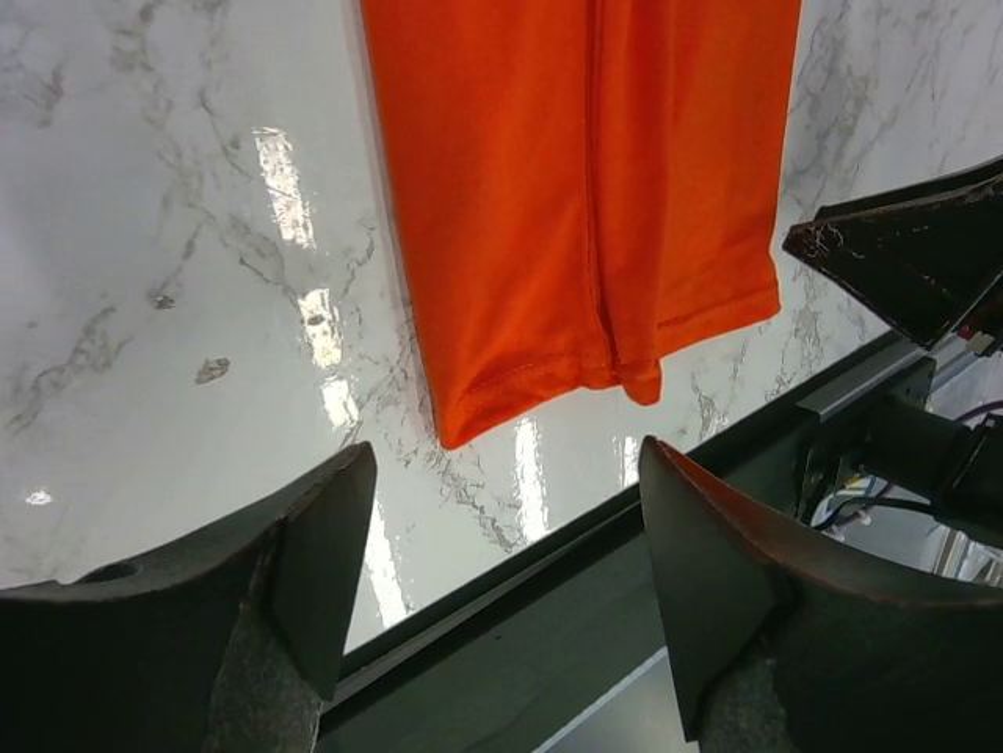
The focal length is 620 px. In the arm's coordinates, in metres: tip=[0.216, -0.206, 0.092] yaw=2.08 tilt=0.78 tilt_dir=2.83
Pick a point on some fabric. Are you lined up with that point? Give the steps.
Fabric: pixel (583, 148)
Where the gripper would land if it went straight down: (363, 361)
Offset right in the picture ≈ 0.089 m
Offset up in the picture ≈ 0.068 m
Picture right, in the arm's axes = (cos(yaw), sin(yaw)) = (cos(2.08), sin(2.08)) = (-0.487, 0.873)
Picture up, in the arm's axes = (-sin(yaw), cos(yaw)) = (-0.873, -0.487)
Move = offset right * picture right + offset up * picture up = 0.089 * (-0.487, 0.873) + 0.068 * (-0.873, -0.487) = (-0.103, 0.045) m
Target = tip + move = (0.216, -0.206) + (-0.103, 0.045) = (0.113, -0.161) m
Distance to move = sqrt((-0.103)^2 + 0.045^2) = 0.112 m
Lined up (within 0.02 m)? 0.112 >= 0.02, so no
